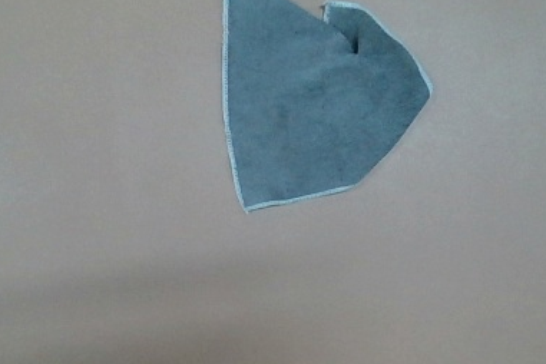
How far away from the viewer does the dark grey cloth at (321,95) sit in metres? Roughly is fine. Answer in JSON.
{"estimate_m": 0.60}
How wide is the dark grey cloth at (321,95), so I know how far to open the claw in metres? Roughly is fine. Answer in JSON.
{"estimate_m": 0.22}
